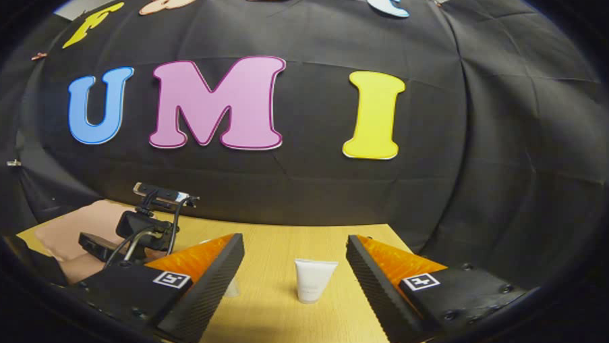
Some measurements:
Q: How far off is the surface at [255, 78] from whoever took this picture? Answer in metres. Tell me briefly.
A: The camera sees the surface at [255, 78] at a depth of 0.474 m.
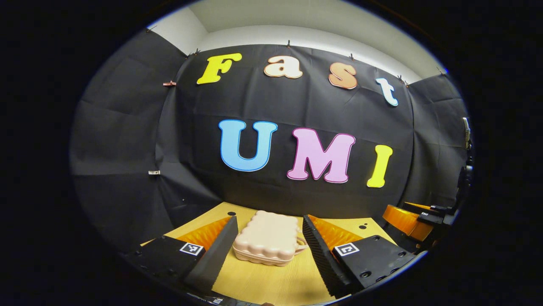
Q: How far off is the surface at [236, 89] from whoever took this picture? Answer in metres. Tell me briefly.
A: The camera sees the surface at [236, 89] at a depth of 0.715 m.
